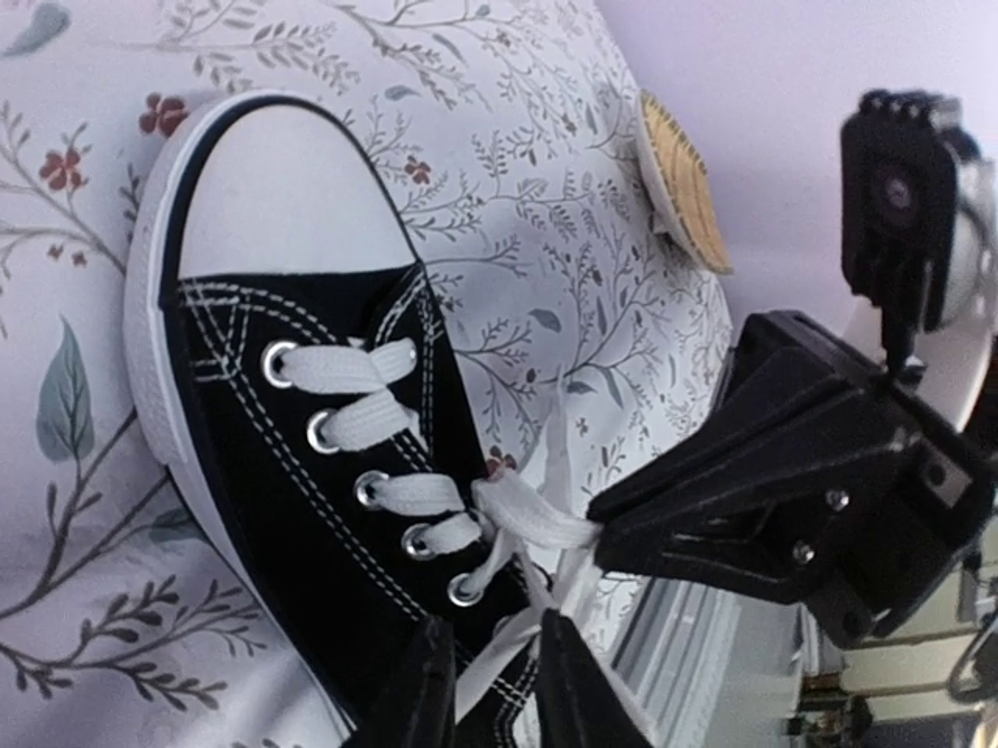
the shoe at (300, 390) forward offset from the jaw tips along the gripper's axis ... 0.027 metres.
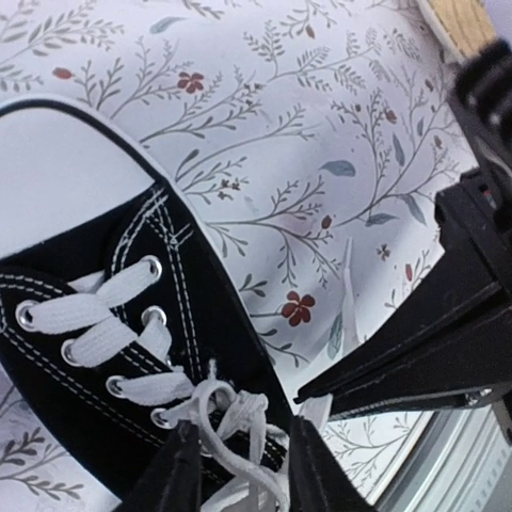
the shoe at (101, 299) forward offset from the jaw tips along the gripper's axis ... 0.021 metres.
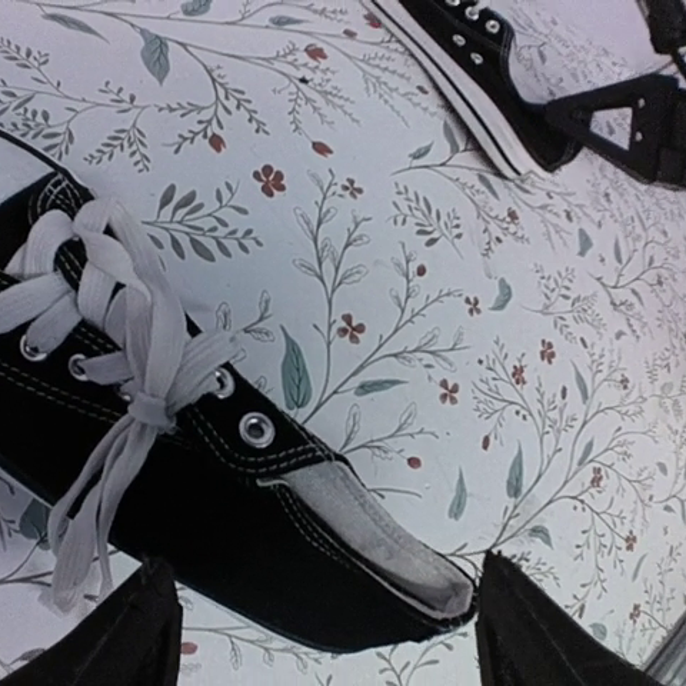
the knot at (147, 408) forward offset from the jaw tips along the gripper's axis ... 0.032 metres.
